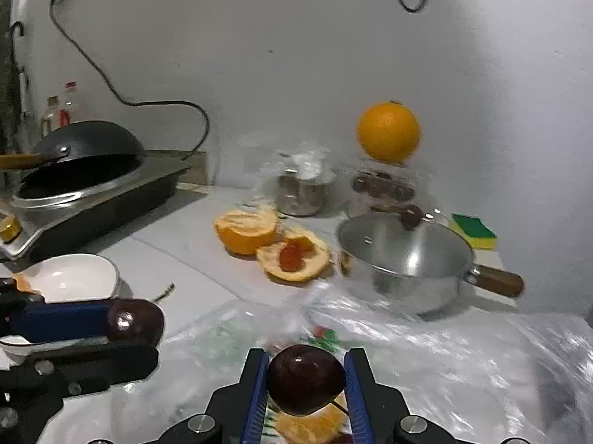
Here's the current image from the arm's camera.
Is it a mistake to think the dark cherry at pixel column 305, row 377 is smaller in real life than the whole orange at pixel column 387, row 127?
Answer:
no
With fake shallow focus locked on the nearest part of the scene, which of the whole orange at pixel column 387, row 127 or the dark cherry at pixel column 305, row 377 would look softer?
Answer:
the whole orange
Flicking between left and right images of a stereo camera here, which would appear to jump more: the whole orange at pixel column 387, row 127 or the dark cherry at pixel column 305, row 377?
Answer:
the dark cherry
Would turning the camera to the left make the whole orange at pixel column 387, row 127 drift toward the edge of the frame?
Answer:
yes
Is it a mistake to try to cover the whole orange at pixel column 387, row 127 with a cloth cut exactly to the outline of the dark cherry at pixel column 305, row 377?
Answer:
yes
